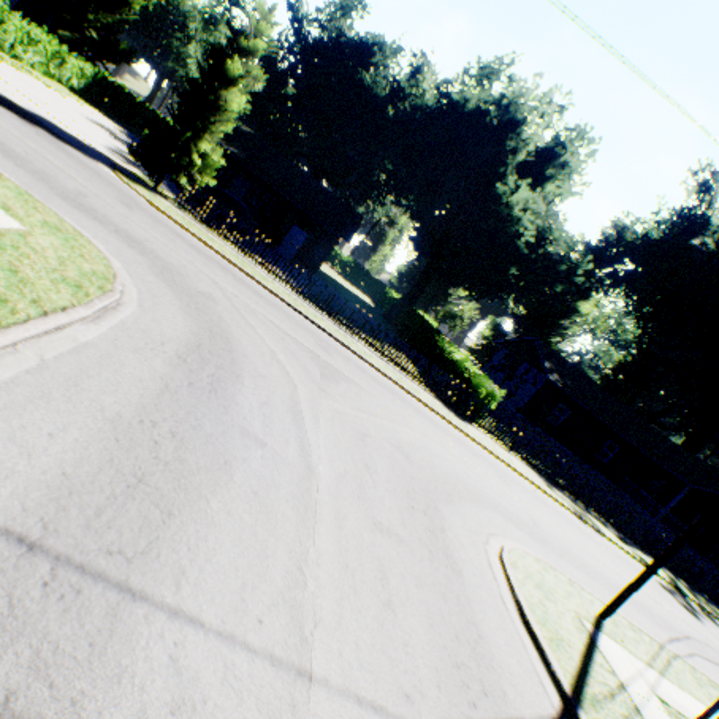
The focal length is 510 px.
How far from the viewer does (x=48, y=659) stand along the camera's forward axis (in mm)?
3093

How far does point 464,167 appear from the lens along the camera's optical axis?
127ft

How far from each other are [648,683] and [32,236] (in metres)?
14.1

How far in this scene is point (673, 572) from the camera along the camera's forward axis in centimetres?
2803

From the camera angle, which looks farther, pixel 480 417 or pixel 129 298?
pixel 480 417

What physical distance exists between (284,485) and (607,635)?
27.4ft

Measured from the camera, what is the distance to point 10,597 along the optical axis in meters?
3.23

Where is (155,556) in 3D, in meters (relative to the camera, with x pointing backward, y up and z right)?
(-4.43, -1.77, -1.84)

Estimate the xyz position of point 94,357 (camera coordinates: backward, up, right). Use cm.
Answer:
(-654, 3, -361)

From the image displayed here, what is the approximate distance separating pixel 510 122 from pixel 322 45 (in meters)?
24.3

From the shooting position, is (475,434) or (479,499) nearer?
(479,499)

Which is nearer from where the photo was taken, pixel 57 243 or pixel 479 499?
pixel 57 243

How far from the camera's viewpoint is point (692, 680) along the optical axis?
1283cm

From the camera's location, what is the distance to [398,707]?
199 inches

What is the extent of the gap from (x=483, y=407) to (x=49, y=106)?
2514 centimetres

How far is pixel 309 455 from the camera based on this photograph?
343 inches

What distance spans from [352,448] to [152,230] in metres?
9.72

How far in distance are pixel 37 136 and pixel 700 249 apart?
2412 inches

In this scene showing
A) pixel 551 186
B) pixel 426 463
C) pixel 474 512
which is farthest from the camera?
pixel 551 186

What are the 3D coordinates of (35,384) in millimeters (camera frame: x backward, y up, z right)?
(-5231, -270, -3565)

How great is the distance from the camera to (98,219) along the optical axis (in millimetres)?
12167

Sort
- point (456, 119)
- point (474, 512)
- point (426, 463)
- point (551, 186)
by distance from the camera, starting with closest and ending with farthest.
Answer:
point (474, 512)
point (426, 463)
point (456, 119)
point (551, 186)

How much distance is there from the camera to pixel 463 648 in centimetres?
690
